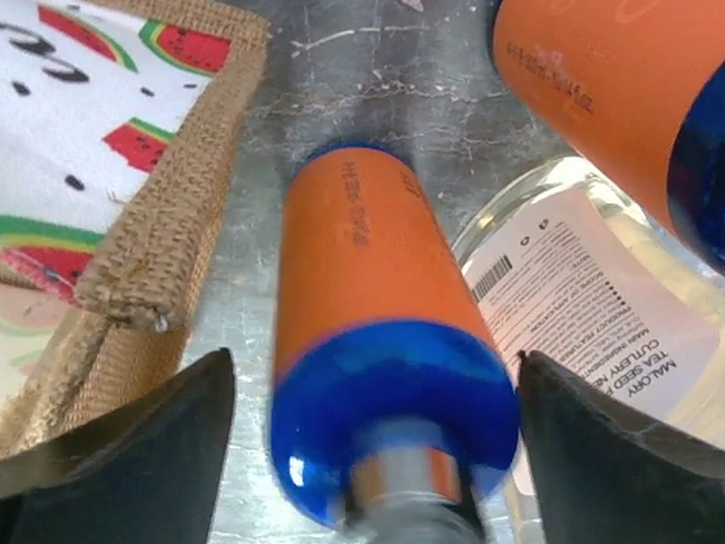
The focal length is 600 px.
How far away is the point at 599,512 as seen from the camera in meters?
0.094

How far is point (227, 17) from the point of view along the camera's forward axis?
0.206 metres

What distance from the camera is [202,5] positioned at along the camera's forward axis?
20.4 cm

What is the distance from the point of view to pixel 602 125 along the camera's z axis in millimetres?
138

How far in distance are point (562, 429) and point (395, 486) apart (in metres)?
0.035

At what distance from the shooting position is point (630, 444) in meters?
0.087

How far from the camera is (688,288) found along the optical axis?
0.159 meters

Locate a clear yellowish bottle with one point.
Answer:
[614, 335]

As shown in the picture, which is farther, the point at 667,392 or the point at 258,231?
the point at 258,231

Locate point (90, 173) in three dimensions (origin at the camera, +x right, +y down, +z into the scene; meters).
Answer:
(-0.047, -0.017, 0.107)

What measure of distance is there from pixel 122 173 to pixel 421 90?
140 mm

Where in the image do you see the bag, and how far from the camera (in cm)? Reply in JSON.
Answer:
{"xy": [167, 225], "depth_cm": 10.3}

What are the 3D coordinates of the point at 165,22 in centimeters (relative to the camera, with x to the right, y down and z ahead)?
(-6.4, -8.2, 20.4)

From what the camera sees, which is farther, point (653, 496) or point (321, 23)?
point (321, 23)

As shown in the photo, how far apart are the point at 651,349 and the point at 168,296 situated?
0.121 m

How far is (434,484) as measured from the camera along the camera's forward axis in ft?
0.342

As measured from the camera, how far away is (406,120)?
0.231 meters

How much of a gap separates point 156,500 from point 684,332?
12.7 cm

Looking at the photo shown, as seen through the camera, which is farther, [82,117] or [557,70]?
[557,70]
